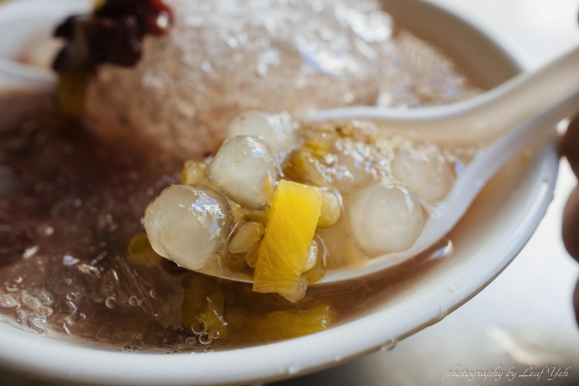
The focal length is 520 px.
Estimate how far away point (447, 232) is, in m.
0.10
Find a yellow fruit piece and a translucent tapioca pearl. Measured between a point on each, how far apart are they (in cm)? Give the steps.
Yellow fruit piece: at (288, 240), depth ≈ 8.3 cm
Translucent tapioca pearl: at (189, 224), depth ≈ 8.2 cm
Difference across the image ≈ 1.6 cm
Depth difference = 8.3 − 8.2 = 0.1 cm
Distance = √(difference across the image² + depth difference²) = √(1.6² + 0.1²) = 1.6 cm
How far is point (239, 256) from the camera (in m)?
0.09
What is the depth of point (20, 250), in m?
0.11
